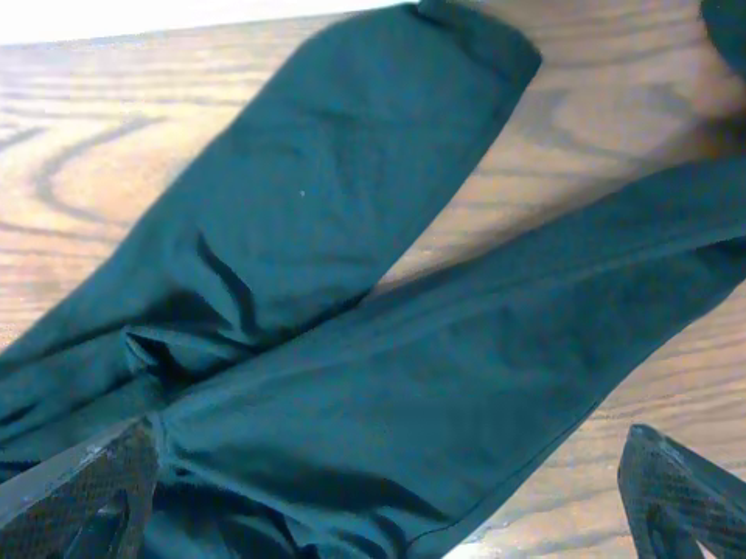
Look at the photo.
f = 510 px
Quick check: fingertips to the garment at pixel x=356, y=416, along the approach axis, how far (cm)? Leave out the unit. 17.4
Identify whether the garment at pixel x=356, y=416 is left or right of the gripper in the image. left
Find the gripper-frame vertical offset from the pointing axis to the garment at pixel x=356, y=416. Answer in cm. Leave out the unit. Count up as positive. -13.5
